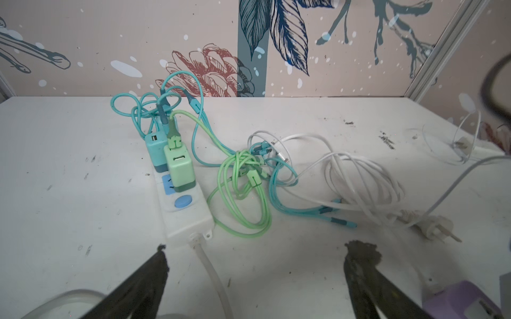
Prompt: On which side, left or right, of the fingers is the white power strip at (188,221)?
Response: left

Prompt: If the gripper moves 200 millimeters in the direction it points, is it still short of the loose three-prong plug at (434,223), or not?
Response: no

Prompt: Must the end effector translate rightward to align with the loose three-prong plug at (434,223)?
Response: yes

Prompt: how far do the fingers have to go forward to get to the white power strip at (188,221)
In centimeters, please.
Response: approx. 8.9 centimeters

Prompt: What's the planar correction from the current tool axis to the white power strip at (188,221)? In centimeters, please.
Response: left by 7.3 centimeters, down by 6.4 centimeters

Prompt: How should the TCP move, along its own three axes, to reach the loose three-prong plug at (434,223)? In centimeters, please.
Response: right by 25.3 centimeters, down by 10.4 centimeters, forward by 11.9 centimeters

